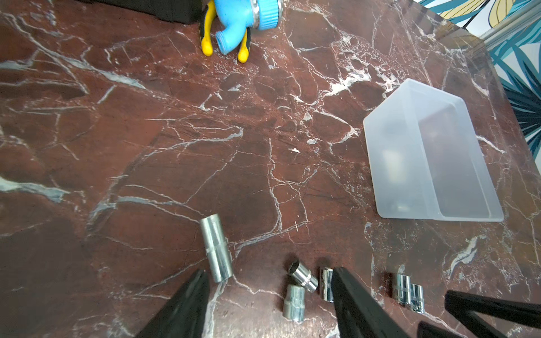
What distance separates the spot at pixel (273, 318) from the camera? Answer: roughly 6.5 inches
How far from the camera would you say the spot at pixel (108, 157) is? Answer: roughly 6.1 inches
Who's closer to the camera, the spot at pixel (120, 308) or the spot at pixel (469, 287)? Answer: the spot at pixel (120, 308)
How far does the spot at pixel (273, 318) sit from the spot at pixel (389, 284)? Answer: roughly 5.6 inches
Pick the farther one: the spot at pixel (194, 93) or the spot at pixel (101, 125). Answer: the spot at pixel (194, 93)
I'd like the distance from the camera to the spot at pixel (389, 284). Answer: roughly 8.5 inches
